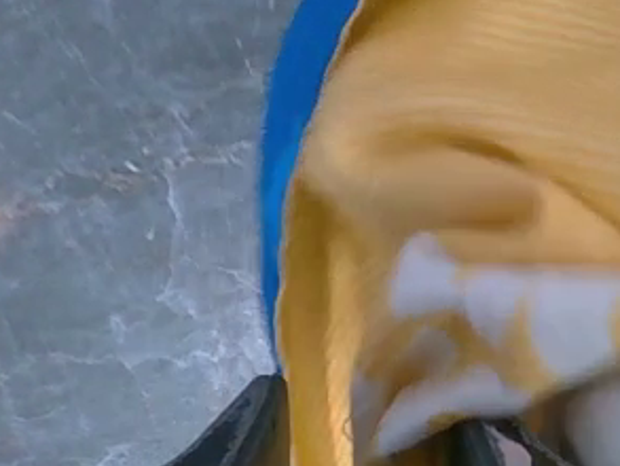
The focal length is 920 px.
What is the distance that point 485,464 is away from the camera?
101 millimetres

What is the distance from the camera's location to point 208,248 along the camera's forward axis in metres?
0.290

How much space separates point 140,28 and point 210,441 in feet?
0.664

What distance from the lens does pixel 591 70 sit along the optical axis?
18.3cm

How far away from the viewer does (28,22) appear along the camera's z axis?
0.296 m

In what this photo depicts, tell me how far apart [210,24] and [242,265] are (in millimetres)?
75

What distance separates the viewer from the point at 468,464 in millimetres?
105

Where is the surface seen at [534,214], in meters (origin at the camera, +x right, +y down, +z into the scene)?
(0.042, -0.003, 0.170)

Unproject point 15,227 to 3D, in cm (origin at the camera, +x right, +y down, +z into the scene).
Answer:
(-9.3, -0.1, 30.0)

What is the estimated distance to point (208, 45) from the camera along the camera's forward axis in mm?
287

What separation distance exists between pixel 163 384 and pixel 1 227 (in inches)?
2.86

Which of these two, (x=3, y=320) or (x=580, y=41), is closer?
(x=580, y=41)

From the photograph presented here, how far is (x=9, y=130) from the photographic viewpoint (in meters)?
0.299

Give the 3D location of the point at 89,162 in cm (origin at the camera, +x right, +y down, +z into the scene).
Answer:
(-6.9, -2.2, 29.5)

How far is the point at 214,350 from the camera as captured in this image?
29.1 centimetres

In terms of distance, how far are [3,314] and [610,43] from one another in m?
0.209

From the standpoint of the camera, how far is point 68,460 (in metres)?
0.301

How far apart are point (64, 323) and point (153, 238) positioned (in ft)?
0.134

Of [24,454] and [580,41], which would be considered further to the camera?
[24,454]

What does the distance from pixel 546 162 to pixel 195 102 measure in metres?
0.143
